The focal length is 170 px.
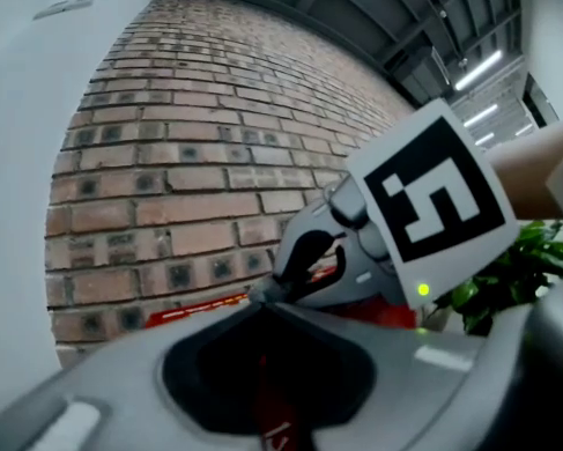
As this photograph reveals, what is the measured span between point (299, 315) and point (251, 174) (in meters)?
0.33

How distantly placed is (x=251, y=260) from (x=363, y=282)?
23.1 centimetres

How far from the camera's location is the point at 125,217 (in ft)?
0.73

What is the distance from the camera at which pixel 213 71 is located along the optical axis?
1.295ft

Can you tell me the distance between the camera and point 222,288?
28.3cm

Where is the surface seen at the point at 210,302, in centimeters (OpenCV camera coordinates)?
(-10.5, 12.1, 24.3)

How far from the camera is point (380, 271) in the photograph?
116 millimetres

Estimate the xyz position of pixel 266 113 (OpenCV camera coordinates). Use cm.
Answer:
(-3.5, -31.9, 44.4)

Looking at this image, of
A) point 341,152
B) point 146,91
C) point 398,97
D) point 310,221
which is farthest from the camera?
point 398,97

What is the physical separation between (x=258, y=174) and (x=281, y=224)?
125 mm

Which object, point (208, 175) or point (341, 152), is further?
point (341, 152)

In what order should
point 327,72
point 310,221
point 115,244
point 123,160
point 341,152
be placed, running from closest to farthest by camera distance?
point 310,221 → point 115,244 → point 123,160 → point 341,152 → point 327,72

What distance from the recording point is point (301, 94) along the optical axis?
0.57m

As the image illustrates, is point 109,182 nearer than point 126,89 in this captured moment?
Yes

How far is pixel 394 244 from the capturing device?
0.08 metres

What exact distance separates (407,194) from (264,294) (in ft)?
0.44

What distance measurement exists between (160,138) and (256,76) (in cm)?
42.0

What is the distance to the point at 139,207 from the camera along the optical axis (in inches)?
9.36

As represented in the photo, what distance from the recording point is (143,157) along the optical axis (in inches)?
10.05

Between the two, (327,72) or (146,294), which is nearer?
(146,294)

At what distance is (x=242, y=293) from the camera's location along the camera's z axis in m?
0.28

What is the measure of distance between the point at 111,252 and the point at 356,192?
334 millimetres

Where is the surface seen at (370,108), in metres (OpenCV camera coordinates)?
(0.584, -0.723, 0.933)
